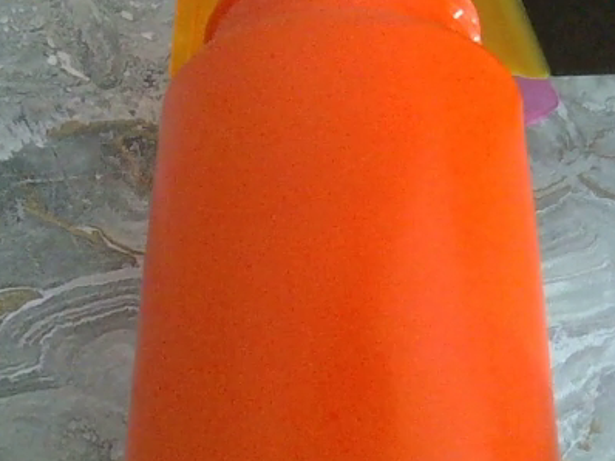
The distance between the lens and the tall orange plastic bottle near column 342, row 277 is 0.058m.
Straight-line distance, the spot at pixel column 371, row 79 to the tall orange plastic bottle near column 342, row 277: 0.022m.
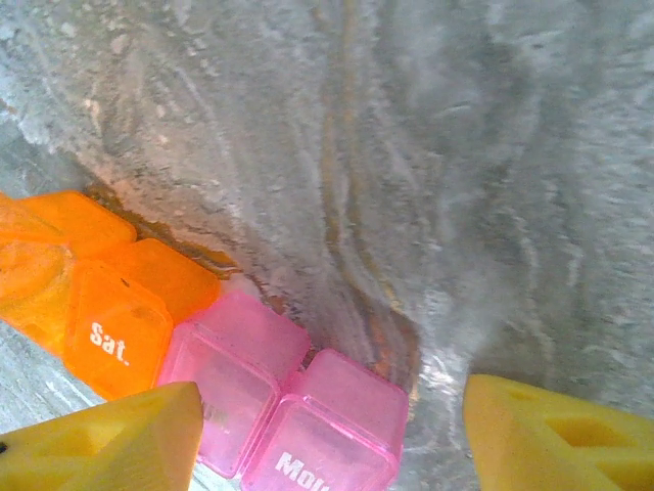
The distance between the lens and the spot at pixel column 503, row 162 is 0.076m.
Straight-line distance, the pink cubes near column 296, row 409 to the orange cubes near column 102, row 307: 0.051m.
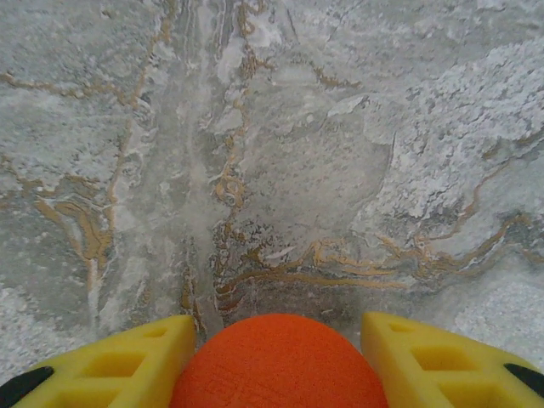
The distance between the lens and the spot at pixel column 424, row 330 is 0.078m.
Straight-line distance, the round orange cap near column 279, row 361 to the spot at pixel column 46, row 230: 0.089m.
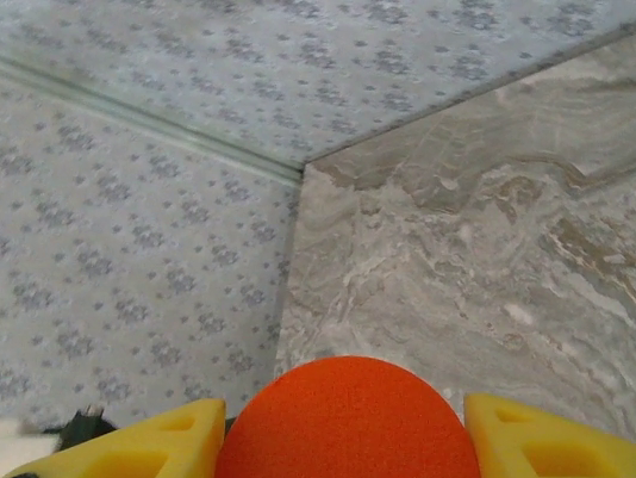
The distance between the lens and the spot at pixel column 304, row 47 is 0.528m.
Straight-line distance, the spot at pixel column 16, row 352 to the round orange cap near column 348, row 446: 0.691m.
